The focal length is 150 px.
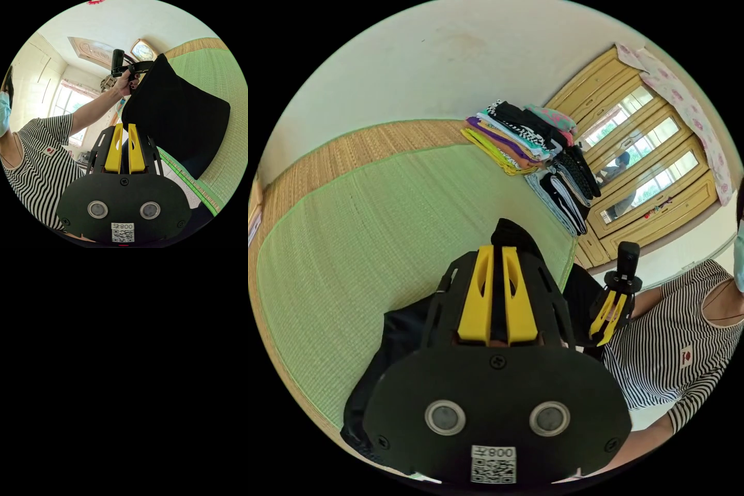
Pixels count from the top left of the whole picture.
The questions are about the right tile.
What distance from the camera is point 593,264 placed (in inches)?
65.66

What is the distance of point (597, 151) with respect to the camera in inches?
37.96

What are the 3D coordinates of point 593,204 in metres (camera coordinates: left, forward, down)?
(-1.014, 1.277, -0.503)

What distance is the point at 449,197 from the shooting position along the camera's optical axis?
1.354ft

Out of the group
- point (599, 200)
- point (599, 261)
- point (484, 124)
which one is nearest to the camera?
point (484, 124)

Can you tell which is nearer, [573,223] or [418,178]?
[418,178]

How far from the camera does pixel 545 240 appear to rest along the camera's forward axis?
22.63 inches

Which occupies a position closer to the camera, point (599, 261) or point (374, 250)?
point (374, 250)

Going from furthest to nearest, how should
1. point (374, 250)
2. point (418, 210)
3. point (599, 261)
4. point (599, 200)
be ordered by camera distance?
point (599, 261), point (599, 200), point (418, 210), point (374, 250)

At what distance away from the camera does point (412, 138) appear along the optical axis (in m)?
0.418

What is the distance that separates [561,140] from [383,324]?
1.294m

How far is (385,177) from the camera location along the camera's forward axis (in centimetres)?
31.9

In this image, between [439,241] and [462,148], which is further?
[462,148]

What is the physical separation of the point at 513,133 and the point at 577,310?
2.644 ft

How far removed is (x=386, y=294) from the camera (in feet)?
0.793

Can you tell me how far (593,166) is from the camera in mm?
1070

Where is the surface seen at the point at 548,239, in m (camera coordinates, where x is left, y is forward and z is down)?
(-0.217, 0.589, -0.055)

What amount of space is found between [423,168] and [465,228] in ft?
0.862

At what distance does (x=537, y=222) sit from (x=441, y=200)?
1.297 feet

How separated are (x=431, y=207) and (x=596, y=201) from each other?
1.554 m

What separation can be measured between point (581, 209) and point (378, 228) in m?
0.943

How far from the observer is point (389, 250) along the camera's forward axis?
0.276m

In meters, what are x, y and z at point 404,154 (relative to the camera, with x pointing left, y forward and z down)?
(0.324, 0.377, -0.343)
